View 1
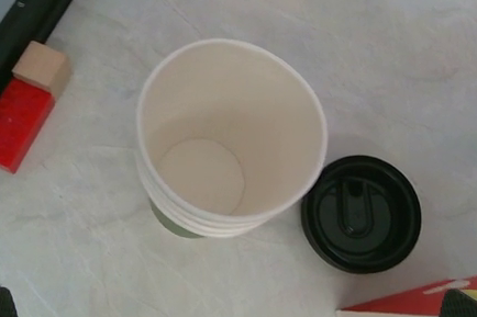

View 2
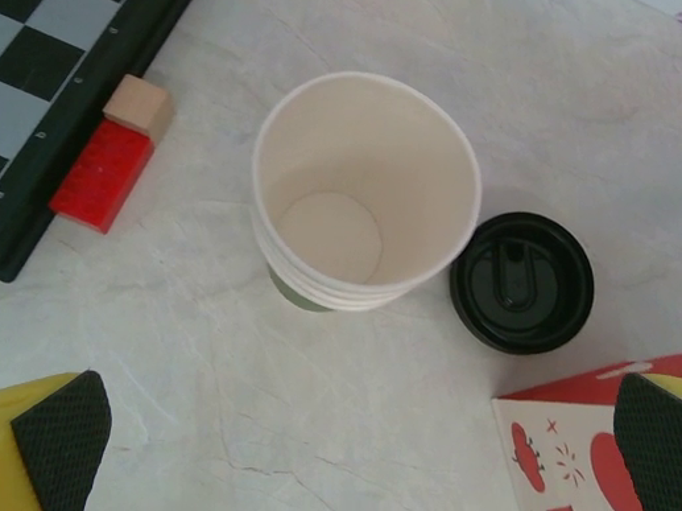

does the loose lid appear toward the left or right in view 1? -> right
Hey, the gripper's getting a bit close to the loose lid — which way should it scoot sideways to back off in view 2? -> left
